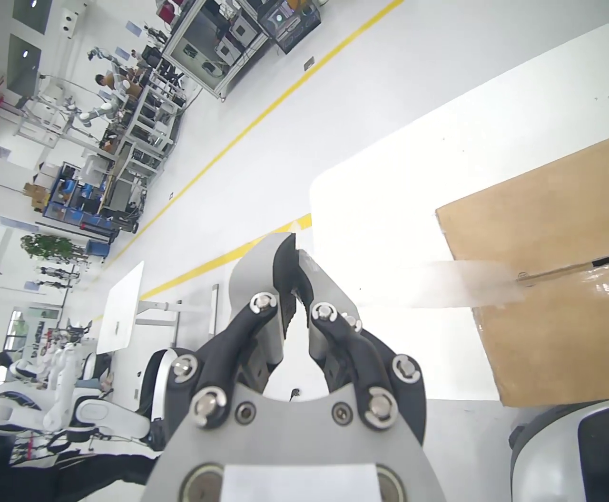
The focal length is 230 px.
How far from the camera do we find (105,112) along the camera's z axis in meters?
3.577

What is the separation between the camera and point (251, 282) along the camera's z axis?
103 millimetres

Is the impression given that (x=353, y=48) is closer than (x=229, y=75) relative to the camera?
Yes

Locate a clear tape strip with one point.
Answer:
[452,286]

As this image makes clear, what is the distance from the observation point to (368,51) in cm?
155.0

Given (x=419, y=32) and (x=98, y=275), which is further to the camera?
(x=98, y=275)

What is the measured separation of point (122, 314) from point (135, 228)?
3.716m

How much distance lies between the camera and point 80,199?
488.1 centimetres

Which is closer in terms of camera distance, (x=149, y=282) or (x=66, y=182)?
(x=149, y=282)

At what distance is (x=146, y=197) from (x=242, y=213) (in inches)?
150.85

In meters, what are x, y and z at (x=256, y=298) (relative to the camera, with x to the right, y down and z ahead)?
(-0.016, 0.018, 0.092)

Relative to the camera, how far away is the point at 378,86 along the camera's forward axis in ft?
4.656

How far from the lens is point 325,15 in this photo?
2033 mm

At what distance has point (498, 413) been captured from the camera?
2.300 feet

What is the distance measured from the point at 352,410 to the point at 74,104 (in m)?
5.648

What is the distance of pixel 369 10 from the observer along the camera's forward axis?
165.1 cm

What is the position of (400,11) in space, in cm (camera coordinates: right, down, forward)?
(73.8, -170.6, 144.9)

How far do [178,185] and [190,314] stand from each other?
224.3 cm
